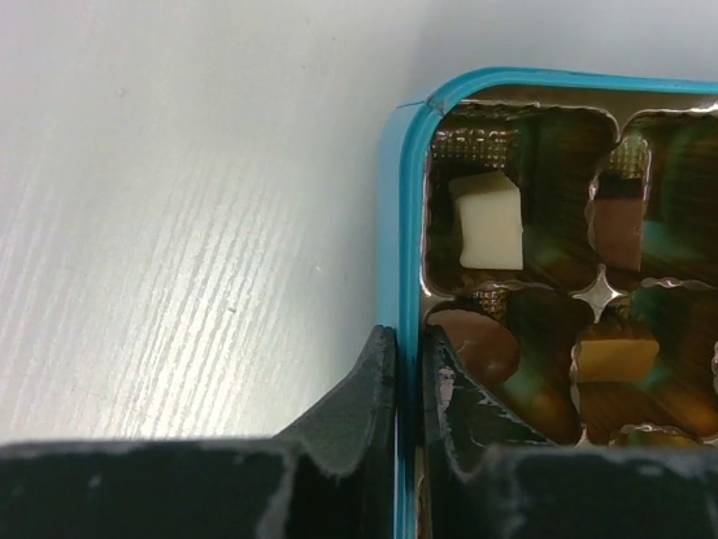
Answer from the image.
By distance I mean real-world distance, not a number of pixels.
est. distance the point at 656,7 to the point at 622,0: 13 millimeters
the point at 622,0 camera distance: 191 millimeters
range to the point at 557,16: 190 millimeters
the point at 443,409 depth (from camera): 89 millimeters
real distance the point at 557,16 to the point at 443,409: 161 millimeters
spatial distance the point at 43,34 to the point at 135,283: 81 millimeters
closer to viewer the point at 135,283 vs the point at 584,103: the point at 584,103
